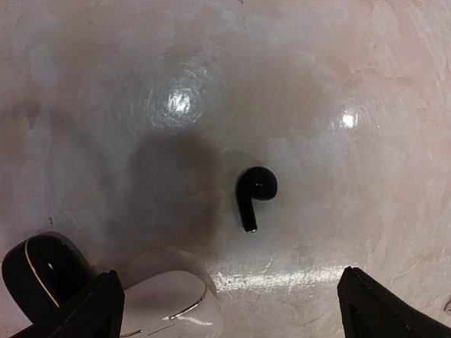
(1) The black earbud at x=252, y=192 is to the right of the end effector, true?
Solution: Yes.
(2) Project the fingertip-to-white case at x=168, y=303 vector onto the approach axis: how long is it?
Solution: Approximately 0.4 in.
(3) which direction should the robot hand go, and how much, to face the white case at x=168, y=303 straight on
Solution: 1.2 in to the left; 1.2 in down.
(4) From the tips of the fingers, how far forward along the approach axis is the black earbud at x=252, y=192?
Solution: Approximately 1.5 in.
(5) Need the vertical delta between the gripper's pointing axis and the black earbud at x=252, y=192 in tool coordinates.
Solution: 0.7 in up.
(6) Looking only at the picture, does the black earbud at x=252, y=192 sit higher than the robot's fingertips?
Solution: Yes.
